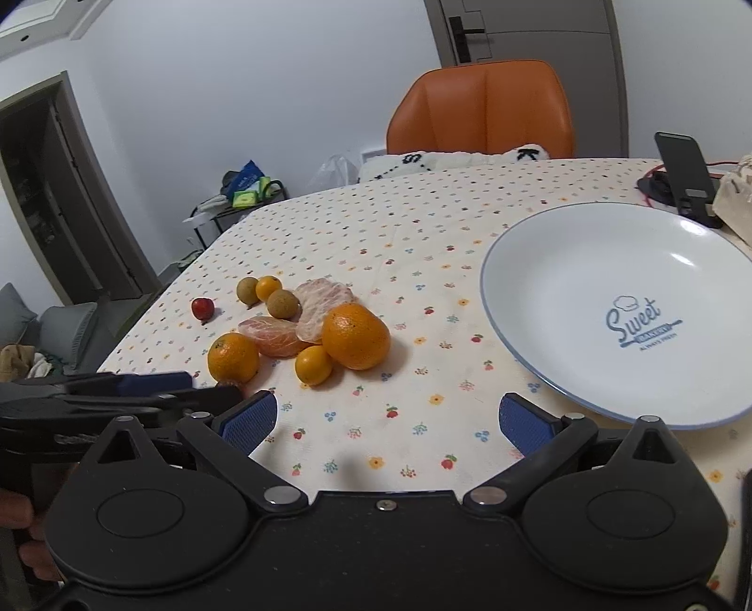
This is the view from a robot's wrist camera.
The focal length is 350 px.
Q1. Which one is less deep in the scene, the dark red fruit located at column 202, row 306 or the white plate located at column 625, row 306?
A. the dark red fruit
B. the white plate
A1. B

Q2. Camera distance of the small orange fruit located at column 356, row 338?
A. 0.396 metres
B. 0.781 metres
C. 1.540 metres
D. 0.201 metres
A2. D

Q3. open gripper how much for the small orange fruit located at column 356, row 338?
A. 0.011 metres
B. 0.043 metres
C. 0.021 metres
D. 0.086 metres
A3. B

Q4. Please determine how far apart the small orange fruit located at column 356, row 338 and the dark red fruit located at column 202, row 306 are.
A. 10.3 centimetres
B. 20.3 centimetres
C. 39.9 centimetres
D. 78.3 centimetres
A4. B

